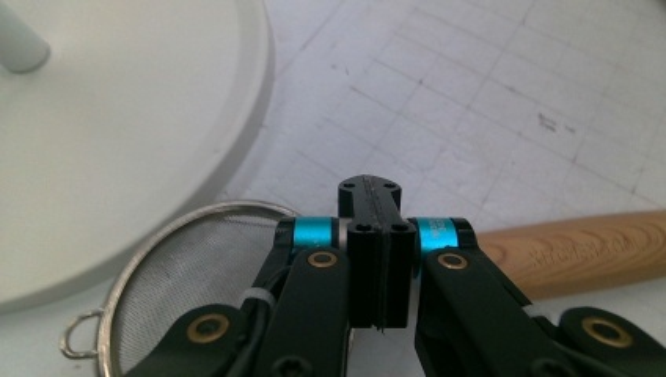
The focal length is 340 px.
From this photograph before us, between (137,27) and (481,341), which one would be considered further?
(137,27)

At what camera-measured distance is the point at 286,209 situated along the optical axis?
128 millimetres

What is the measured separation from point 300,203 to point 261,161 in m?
0.025

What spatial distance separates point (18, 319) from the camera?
0.119m

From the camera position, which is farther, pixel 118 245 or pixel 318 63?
pixel 318 63

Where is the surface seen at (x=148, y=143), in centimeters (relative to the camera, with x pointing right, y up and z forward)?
(-7.1, 1.7, 13.1)

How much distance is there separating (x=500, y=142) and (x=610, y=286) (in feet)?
0.209

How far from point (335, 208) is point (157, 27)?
115 mm

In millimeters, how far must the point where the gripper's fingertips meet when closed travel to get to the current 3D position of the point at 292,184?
35

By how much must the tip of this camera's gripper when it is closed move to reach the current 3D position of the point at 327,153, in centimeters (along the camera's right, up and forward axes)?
(-1.2, 2.2, 2.7)

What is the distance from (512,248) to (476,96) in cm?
7.9

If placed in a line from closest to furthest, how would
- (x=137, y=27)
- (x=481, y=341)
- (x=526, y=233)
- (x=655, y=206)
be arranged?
1. (x=481, y=341)
2. (x=526, y=233)
3. (x=655, y=206)
4. (x=137, y=27)

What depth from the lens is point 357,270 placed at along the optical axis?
73 millimetres

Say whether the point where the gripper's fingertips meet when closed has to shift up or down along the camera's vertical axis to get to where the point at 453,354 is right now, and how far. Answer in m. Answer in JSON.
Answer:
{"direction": "down", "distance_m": 0.022}

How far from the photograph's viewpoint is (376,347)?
0.373 feet

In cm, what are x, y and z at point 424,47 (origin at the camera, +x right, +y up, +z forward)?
(4.3, 6.6, 16.0)

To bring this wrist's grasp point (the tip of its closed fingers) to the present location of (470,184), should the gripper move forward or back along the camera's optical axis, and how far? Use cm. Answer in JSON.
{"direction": "forward", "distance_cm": 2.1}

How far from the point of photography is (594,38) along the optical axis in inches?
6.34

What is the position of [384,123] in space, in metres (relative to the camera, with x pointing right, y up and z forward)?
(0.022, 0.028, 0.145)

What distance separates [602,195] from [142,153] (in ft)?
0.588

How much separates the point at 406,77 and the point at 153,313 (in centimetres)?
13.4

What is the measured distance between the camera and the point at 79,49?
14.8cm

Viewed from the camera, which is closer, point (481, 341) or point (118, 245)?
point (481, 341)

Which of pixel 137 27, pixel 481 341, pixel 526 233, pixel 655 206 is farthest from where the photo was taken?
pixel 137 27

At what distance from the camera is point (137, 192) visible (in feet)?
0.406

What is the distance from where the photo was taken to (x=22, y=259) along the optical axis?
115 mm

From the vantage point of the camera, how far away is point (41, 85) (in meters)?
0.141
